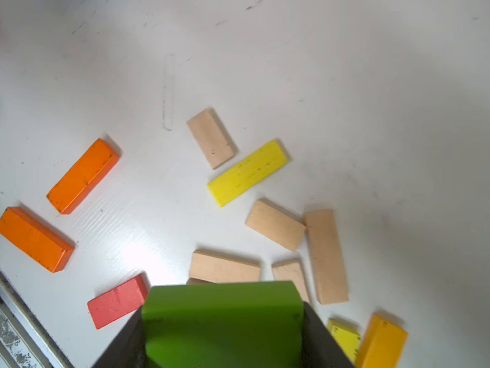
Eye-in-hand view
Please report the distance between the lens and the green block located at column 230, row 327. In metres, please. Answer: 0.079
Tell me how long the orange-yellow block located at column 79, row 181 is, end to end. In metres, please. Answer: 0.089
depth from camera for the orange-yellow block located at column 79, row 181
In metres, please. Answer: 0.249
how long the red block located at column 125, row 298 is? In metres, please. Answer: 0.065
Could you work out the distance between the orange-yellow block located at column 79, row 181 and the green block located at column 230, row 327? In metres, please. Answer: 0.240
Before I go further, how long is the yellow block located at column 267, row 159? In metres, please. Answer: 0.088
